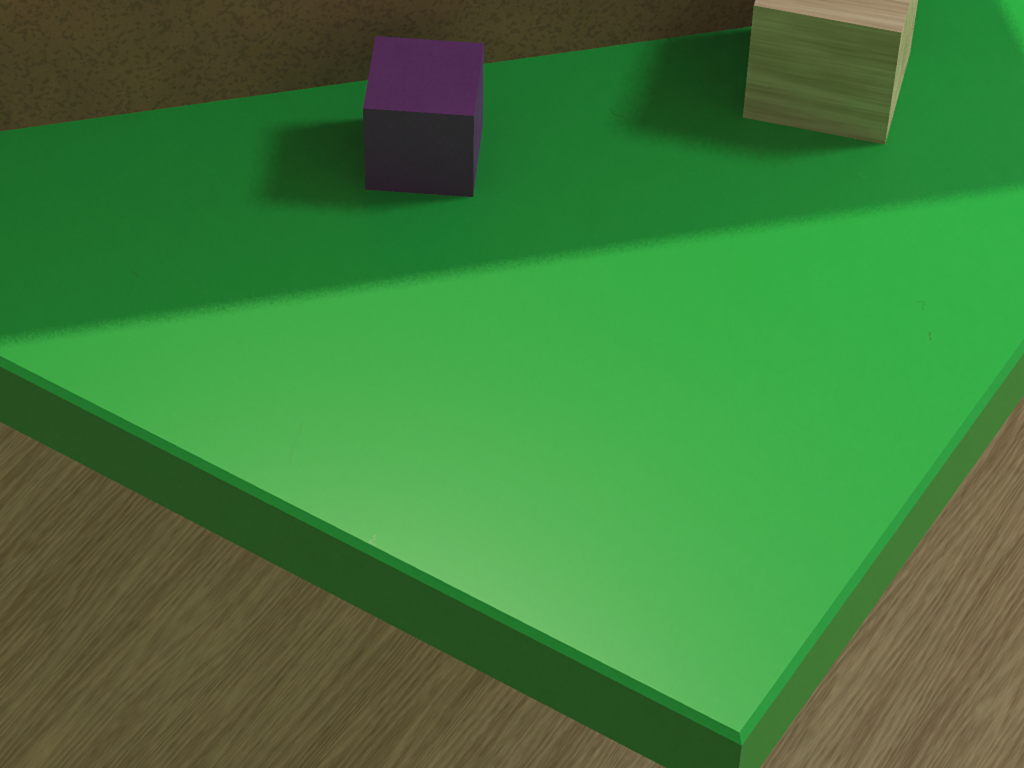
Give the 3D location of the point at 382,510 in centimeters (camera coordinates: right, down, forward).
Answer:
(-3.6, 3.5, 81.0)

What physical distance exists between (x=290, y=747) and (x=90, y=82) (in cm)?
73.6

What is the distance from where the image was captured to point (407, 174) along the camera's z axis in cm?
89.2

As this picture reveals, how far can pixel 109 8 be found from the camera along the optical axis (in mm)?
888

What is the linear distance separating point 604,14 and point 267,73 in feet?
0.358

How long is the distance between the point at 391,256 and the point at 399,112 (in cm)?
4.3

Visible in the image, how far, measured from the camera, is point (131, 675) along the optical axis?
1615mm

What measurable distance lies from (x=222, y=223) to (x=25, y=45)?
0.081 metres

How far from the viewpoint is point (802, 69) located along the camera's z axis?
90.3cm

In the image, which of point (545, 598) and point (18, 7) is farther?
point (18, 7)

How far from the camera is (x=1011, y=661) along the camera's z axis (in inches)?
64.23

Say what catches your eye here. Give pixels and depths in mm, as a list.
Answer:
- block [423, 116]: 874 mm

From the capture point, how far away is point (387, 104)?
875 mm

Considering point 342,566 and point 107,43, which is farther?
point 107,43

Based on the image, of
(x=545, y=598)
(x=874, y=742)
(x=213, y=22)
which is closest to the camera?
(x=545, y=598)

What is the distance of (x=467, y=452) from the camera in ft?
2.708

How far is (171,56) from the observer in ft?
2.976

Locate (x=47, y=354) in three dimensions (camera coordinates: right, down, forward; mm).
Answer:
(-134, -9, 849)
